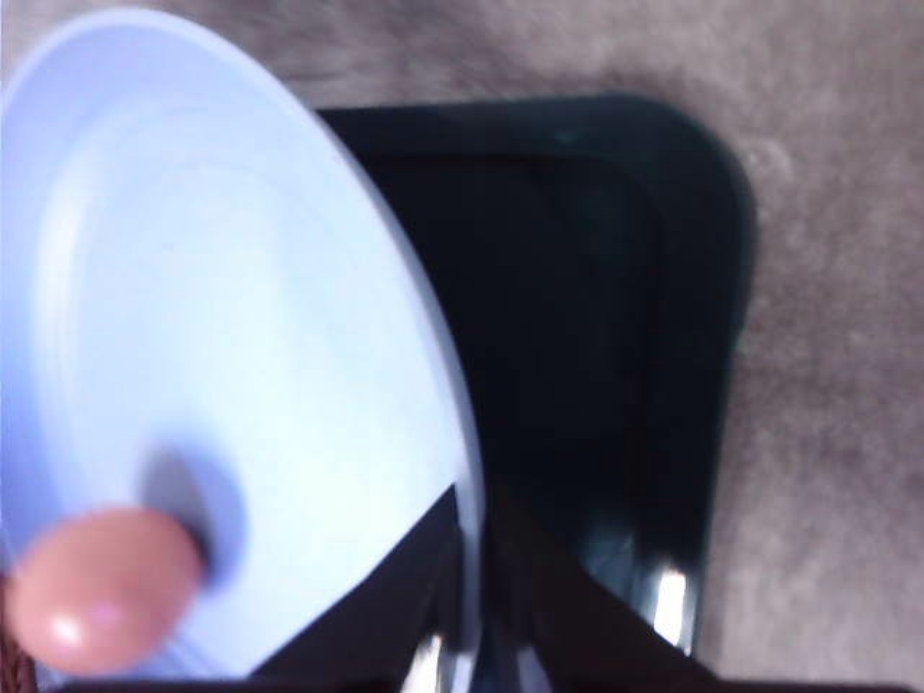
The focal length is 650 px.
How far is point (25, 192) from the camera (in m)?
0.185
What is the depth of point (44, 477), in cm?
21.6
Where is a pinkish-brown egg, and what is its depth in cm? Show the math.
Position in the image: (104, 585)
Endpoints: (35, 544), (170, 632)
Apparent span = √((170 − 35)² + (632 − 544)²) = 161 px
True span ≈ 4.6 cm
Depth = focal length × true span / apparent span = 650 × 4.6 / 161 = 18.6 cm
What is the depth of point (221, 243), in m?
0.161
